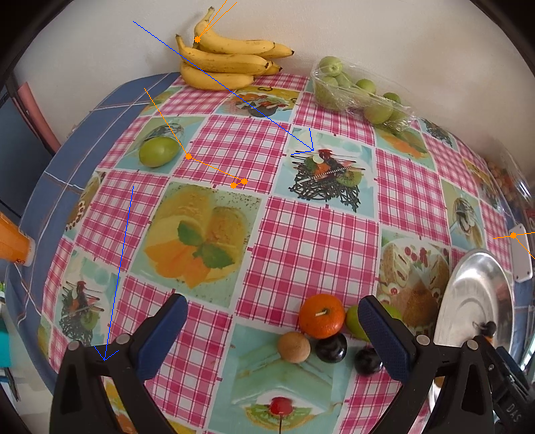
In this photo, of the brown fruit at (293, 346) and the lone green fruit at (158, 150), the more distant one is the lone green fruit.
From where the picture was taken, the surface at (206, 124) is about 25 cm away.
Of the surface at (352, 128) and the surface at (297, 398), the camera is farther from the surface at (352, 128).
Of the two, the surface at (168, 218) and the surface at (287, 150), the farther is the surface at (287, 150).
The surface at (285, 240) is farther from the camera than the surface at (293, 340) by 5 cm.
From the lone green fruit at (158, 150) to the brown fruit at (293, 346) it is 25 cm.
